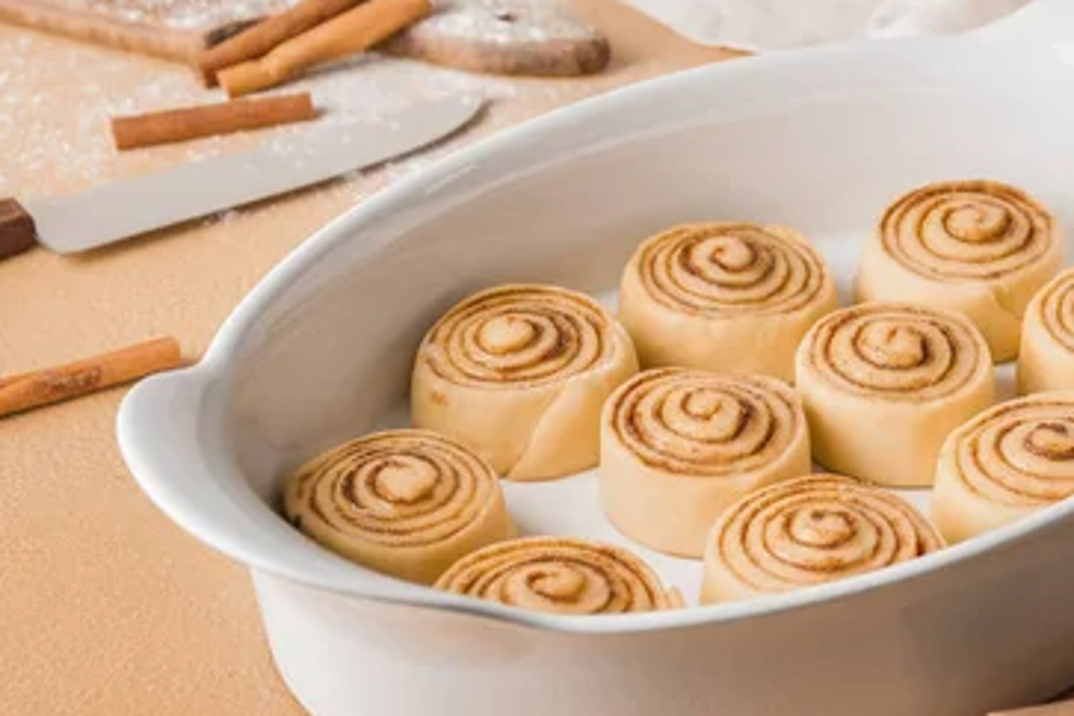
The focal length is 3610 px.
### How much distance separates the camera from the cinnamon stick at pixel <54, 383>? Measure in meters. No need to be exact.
approx. 0.98 meters

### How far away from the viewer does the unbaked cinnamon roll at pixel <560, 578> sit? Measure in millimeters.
approx. 836 millimeters

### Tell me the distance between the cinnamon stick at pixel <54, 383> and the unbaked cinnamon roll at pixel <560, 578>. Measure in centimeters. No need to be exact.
approx. 21 centimeters

